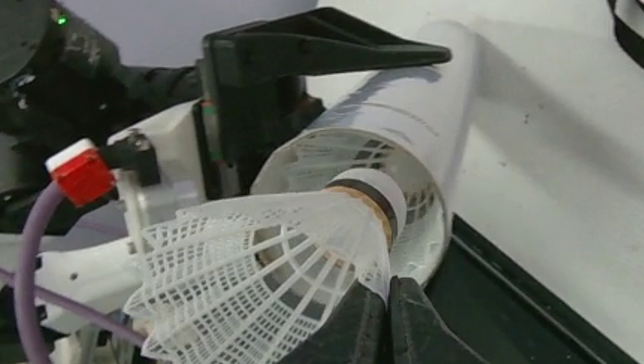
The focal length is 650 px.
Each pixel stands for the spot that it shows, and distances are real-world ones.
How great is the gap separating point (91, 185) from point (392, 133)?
13.0cm

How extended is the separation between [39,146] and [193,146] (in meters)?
0.11

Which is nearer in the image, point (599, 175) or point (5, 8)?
point (5, 8)

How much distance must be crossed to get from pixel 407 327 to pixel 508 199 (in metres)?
0.45

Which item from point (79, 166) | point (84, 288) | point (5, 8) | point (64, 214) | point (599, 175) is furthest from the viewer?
point (84, 288)

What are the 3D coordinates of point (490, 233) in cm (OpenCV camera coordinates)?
(14.7, 4.5, 54.8)

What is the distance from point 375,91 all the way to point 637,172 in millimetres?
246

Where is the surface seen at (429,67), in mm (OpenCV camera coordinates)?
(58, -61, 346)

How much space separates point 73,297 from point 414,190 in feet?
1.47

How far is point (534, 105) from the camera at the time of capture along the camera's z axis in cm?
51.5

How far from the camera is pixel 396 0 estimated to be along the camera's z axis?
0.67 m

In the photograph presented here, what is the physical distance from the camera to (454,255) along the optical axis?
58.1 cm

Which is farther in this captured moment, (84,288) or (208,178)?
(84,288)

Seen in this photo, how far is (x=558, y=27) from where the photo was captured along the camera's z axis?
0.50 meters

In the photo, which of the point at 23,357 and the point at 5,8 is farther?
the point at 23,357

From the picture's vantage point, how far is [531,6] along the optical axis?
0.52m

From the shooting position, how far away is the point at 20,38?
314 millimetres

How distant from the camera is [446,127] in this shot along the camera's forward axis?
27.1 cm

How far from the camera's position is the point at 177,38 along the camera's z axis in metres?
0.80

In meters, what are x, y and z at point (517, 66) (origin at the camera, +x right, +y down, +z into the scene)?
(0.164, -0.097, 0.531)

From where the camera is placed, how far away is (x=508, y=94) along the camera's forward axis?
0.54 metres

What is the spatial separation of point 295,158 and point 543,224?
0.33 meters

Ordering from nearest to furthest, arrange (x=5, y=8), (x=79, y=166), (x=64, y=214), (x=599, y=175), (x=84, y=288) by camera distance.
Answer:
1. (x=79, y=166)
2. (x=5, y=8)
3. (x=64, y=214)
4. (x=599, y=175)
5. (x=84, y=288)
